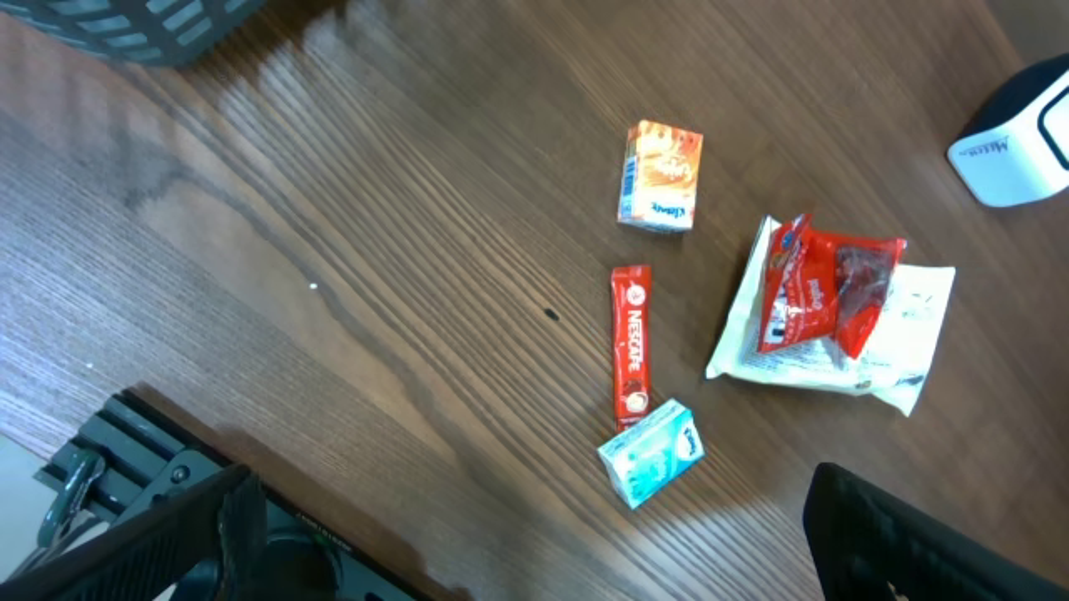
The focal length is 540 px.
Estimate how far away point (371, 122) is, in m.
0.364
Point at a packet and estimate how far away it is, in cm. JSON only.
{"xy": [658, 186], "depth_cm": 39.7}
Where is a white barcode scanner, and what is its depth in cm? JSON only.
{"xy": [1008, 152], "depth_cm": 47.5}
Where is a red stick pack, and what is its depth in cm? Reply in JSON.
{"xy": [632, 277], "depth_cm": 41.3}
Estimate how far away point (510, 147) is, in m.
0.392
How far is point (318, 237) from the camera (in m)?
0.357
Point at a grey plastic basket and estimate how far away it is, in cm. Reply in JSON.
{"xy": [154, 32], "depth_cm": 26.8}
